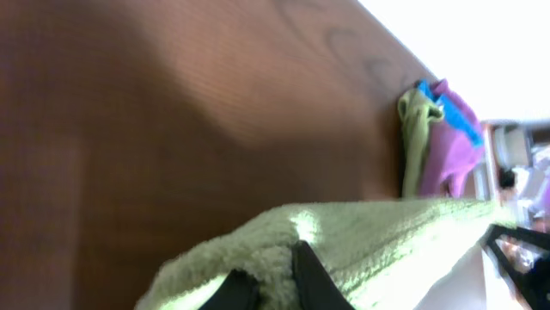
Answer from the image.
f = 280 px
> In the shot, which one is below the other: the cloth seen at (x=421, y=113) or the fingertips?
The fingertips.
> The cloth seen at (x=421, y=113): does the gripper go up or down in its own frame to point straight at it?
Down.
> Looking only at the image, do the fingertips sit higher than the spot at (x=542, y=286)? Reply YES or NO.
YES.
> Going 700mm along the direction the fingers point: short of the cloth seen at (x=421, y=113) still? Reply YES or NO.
NO.
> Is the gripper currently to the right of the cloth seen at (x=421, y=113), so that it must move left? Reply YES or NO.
NO.
